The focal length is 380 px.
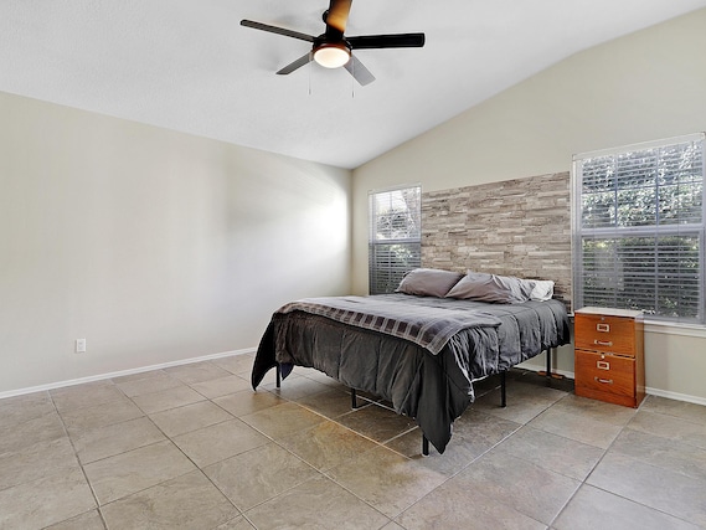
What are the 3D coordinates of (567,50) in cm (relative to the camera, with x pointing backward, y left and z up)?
(-358, -197, 197)

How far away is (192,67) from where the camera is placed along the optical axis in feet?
9.86

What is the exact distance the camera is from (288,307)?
3208 millimetres

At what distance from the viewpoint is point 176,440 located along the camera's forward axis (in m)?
2.36

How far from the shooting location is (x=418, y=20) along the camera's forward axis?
2.92 metres

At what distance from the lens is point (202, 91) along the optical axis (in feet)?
10.9

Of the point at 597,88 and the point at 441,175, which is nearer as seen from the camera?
the point at 597,88

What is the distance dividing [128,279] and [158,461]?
6.96 ft

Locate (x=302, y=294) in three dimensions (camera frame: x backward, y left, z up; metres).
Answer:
(-5.13, 0.70, -0.41)

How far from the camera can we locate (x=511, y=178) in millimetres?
4093

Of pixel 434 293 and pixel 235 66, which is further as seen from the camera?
pixel 434 293

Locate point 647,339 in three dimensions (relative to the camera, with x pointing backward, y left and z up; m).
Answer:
(-3.30, -2.46, -0.63)

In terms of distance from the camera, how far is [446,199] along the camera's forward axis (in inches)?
183

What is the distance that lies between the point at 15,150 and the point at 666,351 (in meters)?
5.62

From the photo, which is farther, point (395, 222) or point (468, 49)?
point (395, 222)

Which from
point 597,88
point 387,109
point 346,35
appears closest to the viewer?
point 346,35

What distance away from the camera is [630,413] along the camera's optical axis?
2.86m

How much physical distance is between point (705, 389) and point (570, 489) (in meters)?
1.99

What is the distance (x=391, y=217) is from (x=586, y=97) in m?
2.56

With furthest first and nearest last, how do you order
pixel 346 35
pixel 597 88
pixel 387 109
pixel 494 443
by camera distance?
pixel 387 109 → pixel 597 88 → pixel 346 35 → pixel 494 443

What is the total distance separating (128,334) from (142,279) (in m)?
0.55

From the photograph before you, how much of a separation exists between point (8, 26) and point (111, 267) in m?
1.96

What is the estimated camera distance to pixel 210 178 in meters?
4.22
